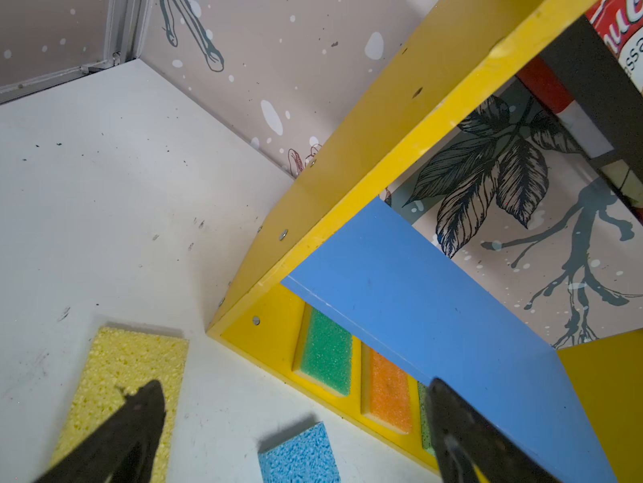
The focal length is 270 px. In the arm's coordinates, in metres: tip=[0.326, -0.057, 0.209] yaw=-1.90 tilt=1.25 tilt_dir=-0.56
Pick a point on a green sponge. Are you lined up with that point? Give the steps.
Green sponge: pixel (323, 351)
Where the gripper would land, going straight down: (151, 450)
Offset right in the picture ≈ 0.157 m
Offset up in the picture ≈ 0.092 m
Picture right, in the arm's axes = (cos(yaw), sin(yaw)) = (cos(-1.90), sin(-1.90)) = (-0.323, -0.946)
Picture up, in the arm's axes = (-sin(yaw), cos(yaw)) = (0.946, -0.323)
Move = offset right × picture right + offset up × picture up = 0.157 × (-0.323, -0.946) + 0.092 × (0.946, -0.323) = (0.036, -0.178) m
Target = tip + move = (0.326, -0.057) + (0.036, -0.178) = (0.362, -0.235) m
Distance to move = √(0.036² + (-0.178)²) = 0.182 m
Lined up (within 0.02 m)? 0.182 ≥ 0.02, so no
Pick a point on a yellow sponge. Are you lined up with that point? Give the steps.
Yellow sponge: pixel (130, 358)
Where the gripper would land, going straight down: (151, 450)
Offset right in the picture ≈ -0.038 m
Offset up in the picture ≈ 0.056 m
Picture right, in the arm's axes = (cos(yaw), sin(yaw)) = (cos(-1.90), sin(-1.90)) = (-0.323, -0.946)
Picture up, in the arm's axes = (-sin(yaw), cos(yaw)) = (0.946, -0.323)
Move = offset right × picture right + offset up × picture up = -0.038 × (-0.323, -0.946) + 0.056 × (0.946, -0.323) = (0.065, 0.018) m
Target = tip + move = (0.326, -0.057) + (0.065, 0.018) = (0.391, -0.039) m
Distance to move = √(0.065² + 0.018²) = 0.067 m
Lined up (within 0.02 m)? 0.067 ≥ 0.02, so no
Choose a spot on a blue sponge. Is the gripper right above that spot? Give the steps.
Blue sponge: pixel (302, 460)
Where the gripper would land, going straight down: (151, 450)
Offset right in the picture ≈ 0.137 m
Offset up in the picture ≈ -0.004 m
Picture right, in the arm's axes = (cos(yaw), sin(yaw)) = (cos(-1.90), sin(-1.90)) = (-0.323, -0.946)
Picture up, in the arm's axes = (-sin(yaw), cos(yaw)) = (0.946, -0.323)
Move = offset right × picture right + offset up × picture up = 0.137 × (-0.323, -0.946) + (-0.004) × (0.946, -0.323) = (-0.048, -0.128) m
Target = tip + move = (0.326, -0.057) + (-0.048, -0.128) = (0.278, -0.185) m
Distance to move = √((-0.048)² + (-0.128)²) = 0.137 m
Lined up (within 0.02 m)? 0.137 ≥ 0.02, so no
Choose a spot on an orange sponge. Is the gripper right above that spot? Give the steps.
Orange sponge: pixel (385, 403)
Where the gripper would land, going straight down: (151, 450)
Offset right in the picture ≈ 0.249 m
Offset up in the picture ≈ 0.049 m
Picture right, in the arm's axes = (cos(yaw), sin(yaw)) = (cos(-1.90), sin(-1.90)) = (-0.323, -0.946)
Picture up, in the arm's axes = (-sin(yaw), cos(yaw)) = (0.946, -0.323)
Move = offset right × picture right + offset up × picture up = 0.249 × (-0.323, -0.946) + 0.049 × (0.946, -0.323) = (-0.034, -0.251) m
Target = tip + move = (0.326, -0.057) + (-0.034, -0.251) = (0.292, -0.308) m
Distance to move = √((-0.034)² + (-0.251)²) = 0.253 m
Lined up (within 0.02 m)? 0.253 ≥ 0.02, so no
